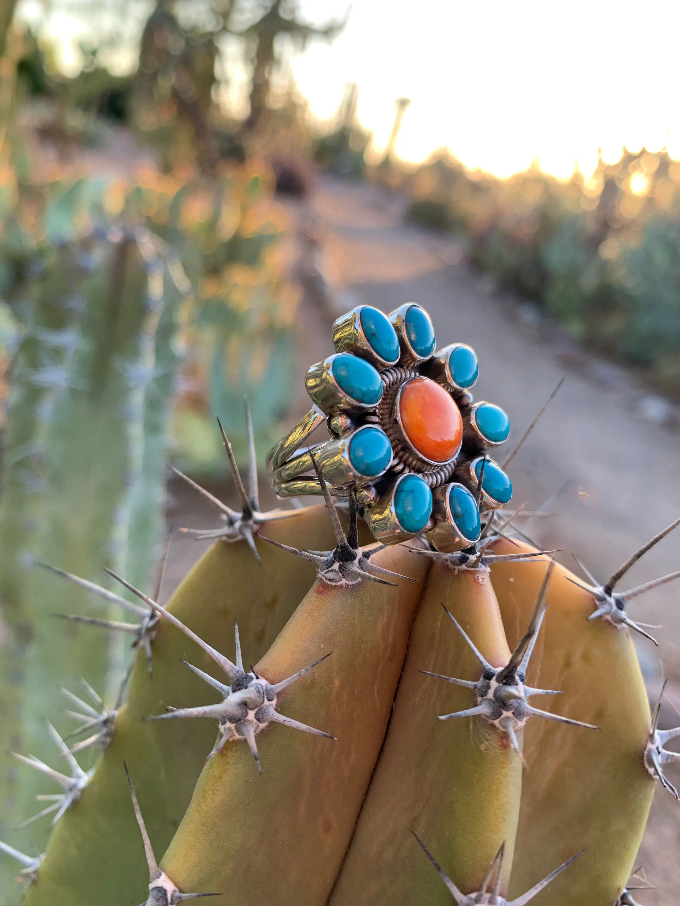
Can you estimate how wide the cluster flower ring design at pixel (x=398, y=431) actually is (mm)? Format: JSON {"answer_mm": 30}
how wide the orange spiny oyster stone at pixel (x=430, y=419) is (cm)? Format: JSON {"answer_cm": 0.8}
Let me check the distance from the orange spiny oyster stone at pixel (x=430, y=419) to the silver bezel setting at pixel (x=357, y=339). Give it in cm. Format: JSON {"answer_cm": 1.4}
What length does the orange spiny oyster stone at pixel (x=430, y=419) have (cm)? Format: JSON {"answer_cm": 1.1}
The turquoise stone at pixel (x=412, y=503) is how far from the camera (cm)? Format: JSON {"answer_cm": 10.1}
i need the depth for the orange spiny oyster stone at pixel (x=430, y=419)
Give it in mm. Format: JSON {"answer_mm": 108}
